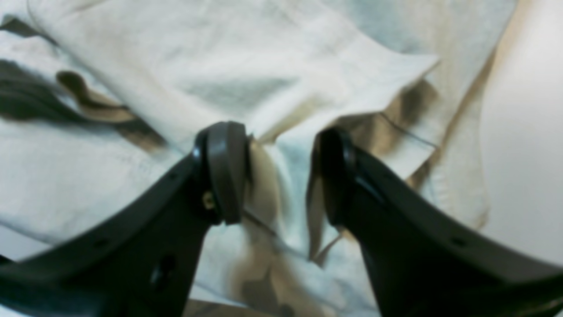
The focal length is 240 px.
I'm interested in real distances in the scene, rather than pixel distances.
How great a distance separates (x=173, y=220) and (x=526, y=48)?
189 mm

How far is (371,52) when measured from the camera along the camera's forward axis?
0.11 meters

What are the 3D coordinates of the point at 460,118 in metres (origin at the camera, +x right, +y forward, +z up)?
(0.094, 0.127, 0.021)

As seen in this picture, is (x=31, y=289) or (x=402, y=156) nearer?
(x=31, y=289)

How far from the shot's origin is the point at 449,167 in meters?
0.13

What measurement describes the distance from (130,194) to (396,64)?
13.9 centimetres

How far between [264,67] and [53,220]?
0.12m

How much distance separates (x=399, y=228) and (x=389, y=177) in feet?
0.06

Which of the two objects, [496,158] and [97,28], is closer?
[97,28]

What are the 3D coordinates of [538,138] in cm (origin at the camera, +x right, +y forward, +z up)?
(14.2, 13.1, 1.2)

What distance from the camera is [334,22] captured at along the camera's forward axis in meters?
0.11

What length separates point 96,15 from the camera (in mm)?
105

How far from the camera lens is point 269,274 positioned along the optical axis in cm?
11.5

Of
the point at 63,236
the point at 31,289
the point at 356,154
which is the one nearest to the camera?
the point at 31,289

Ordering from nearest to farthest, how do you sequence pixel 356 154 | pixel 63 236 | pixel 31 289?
pixel 31 289 < pixel 356 154 < pixel 63 236

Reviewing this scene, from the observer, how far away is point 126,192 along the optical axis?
114mm

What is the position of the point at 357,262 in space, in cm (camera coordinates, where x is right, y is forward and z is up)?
(3.5, 11.2, -4.8)

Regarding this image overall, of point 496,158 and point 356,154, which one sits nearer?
point 356,154

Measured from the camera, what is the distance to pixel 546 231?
137 mm

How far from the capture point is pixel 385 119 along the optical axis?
4.45 inches

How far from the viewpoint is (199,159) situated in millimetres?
83

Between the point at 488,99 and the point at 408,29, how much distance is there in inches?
2.35
